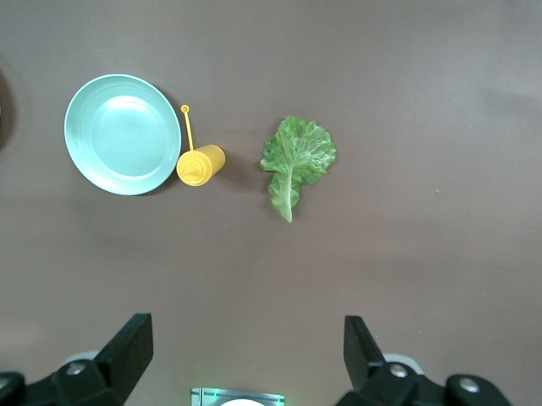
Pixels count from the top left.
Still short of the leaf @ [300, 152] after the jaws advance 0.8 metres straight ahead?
Nope.

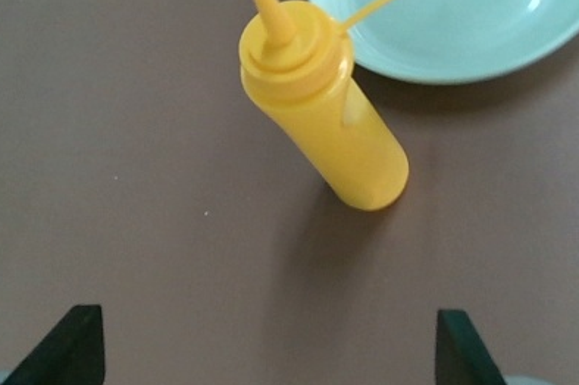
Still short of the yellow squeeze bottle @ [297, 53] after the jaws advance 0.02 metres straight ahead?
Yep.

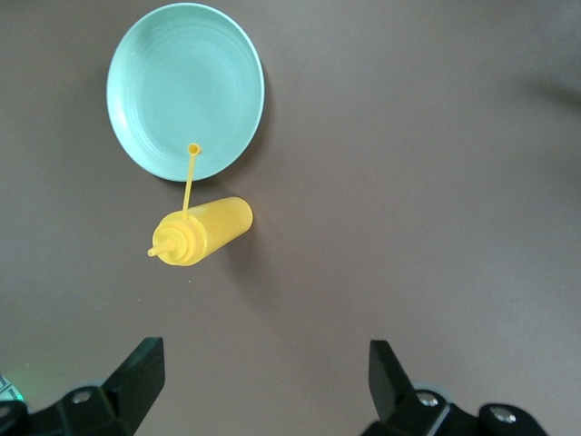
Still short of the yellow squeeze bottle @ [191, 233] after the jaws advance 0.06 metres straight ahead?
Yep.

